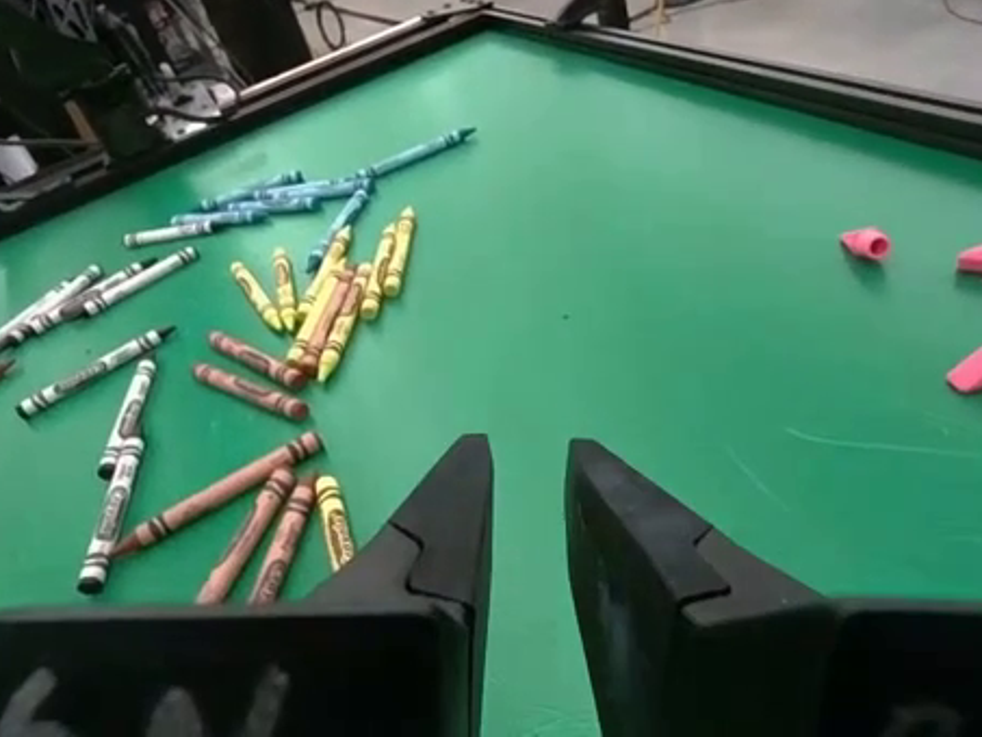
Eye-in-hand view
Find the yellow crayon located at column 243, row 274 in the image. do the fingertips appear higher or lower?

lower

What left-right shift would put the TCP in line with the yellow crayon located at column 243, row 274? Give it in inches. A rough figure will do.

left: 6 inches

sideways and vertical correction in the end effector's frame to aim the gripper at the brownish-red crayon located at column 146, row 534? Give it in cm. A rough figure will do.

left: 14 centimeters and down: 11 centimeters

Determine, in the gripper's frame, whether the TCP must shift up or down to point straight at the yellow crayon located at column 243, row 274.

down

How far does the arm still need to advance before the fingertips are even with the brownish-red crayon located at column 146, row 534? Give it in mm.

~142 millimeters

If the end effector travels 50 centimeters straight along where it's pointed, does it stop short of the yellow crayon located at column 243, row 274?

no

